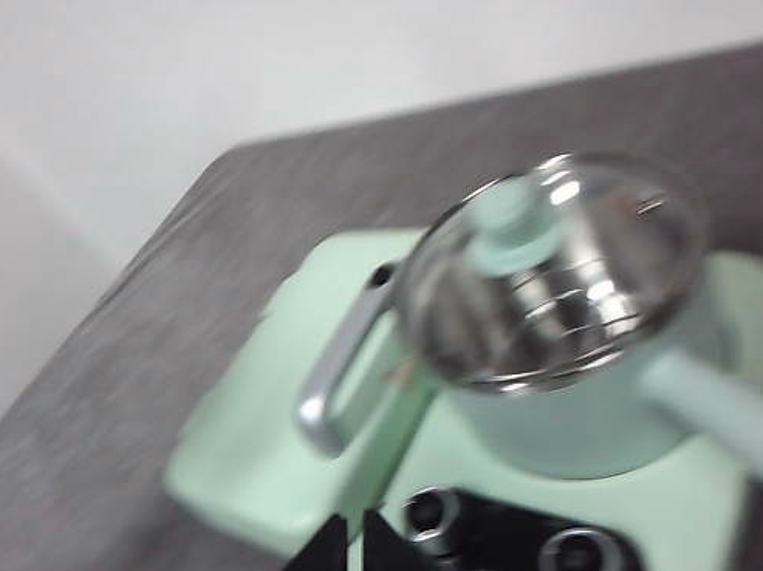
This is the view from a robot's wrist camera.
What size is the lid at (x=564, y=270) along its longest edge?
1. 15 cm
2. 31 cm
1
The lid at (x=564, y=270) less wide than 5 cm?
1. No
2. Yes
1
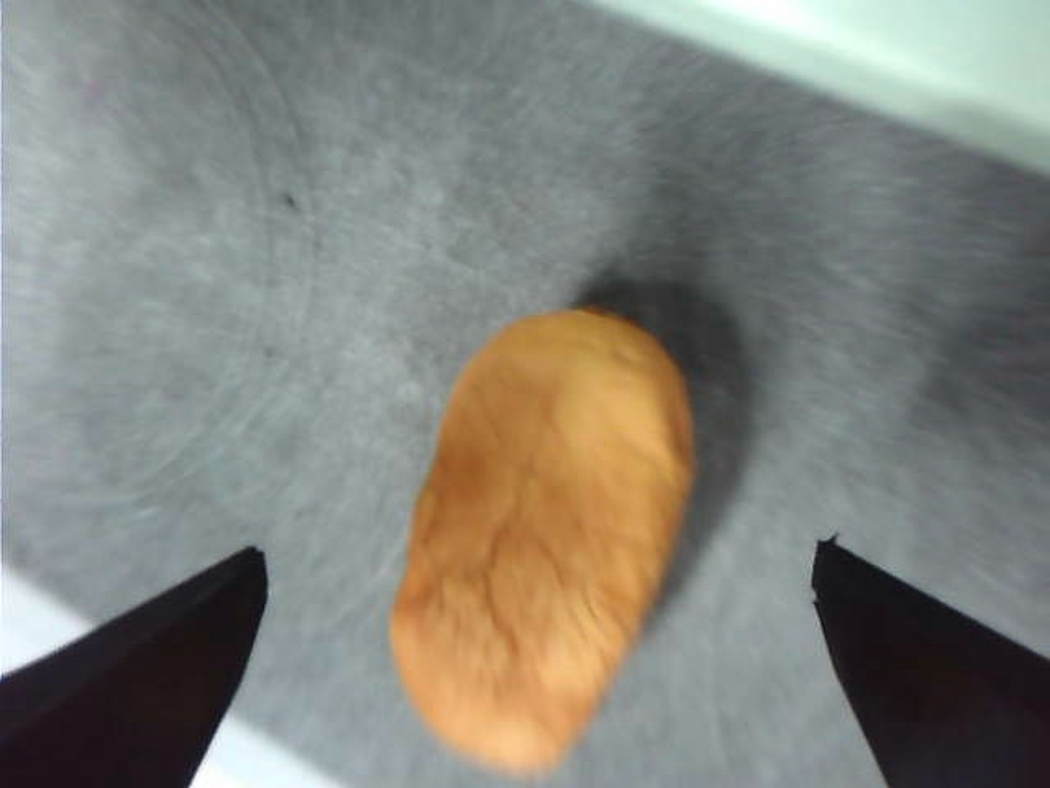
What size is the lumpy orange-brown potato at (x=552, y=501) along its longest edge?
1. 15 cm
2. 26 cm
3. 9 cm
3
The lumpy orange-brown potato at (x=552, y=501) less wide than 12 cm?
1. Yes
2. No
1
